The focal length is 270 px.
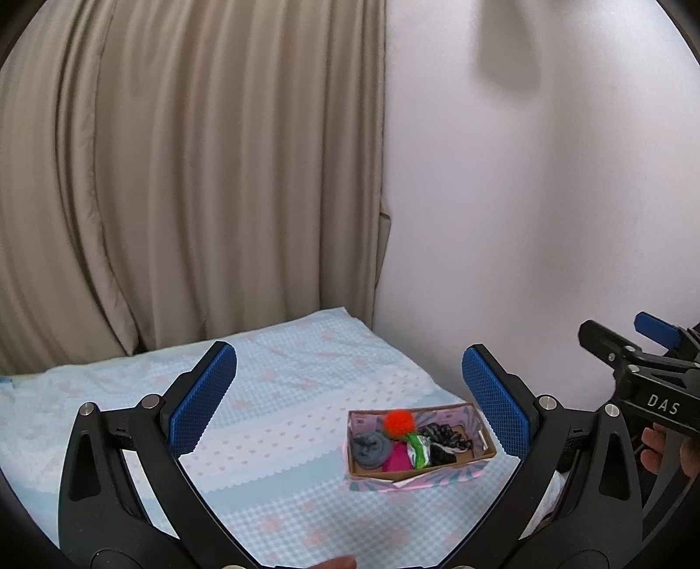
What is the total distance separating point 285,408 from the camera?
0.688 m

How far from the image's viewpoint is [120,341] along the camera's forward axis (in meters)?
0.736

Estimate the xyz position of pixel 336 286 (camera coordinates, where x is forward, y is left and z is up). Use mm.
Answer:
(1251, 60, -71)

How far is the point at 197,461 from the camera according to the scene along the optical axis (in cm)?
47.2

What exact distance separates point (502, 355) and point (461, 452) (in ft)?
1.103

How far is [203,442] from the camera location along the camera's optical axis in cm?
53.1

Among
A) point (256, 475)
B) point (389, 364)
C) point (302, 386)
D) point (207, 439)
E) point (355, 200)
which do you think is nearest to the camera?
point (256, 475)

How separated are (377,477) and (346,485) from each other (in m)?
0.101

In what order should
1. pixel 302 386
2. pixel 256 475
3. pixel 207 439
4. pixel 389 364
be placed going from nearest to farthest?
pixel 256 475 → pixel 207 439 → pixel 302 386 → pixel 389 364

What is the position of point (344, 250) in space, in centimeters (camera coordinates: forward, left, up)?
(118.8, 2.1, 9.1)

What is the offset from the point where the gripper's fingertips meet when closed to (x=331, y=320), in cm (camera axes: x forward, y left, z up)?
(92.8, 7.0, -16.1)

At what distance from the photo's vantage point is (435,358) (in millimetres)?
988

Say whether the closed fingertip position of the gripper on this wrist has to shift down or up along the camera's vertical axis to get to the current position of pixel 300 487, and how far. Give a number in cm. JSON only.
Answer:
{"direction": "down", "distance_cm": 45.7}

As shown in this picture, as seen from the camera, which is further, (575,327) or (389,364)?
(389,364)

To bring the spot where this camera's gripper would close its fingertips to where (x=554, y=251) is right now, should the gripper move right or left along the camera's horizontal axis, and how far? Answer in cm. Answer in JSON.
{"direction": "right", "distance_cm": 52.4}

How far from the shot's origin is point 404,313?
110.8 centimetres

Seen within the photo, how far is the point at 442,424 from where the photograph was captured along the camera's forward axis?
1.899 feet

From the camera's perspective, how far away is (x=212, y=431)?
57.1cm

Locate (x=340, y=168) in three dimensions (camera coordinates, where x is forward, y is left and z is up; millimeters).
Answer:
(1029, 37, 407)

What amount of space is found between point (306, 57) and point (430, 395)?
4.046 feet

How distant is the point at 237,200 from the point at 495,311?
93.1cm

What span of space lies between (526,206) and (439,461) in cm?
67.3

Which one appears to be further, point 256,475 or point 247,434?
point 247,434

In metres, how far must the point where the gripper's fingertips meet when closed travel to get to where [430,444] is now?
0.579

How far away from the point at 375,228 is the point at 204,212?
2.201 ft

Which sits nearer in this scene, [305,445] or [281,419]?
[305,445]

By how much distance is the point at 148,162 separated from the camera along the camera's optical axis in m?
0.670
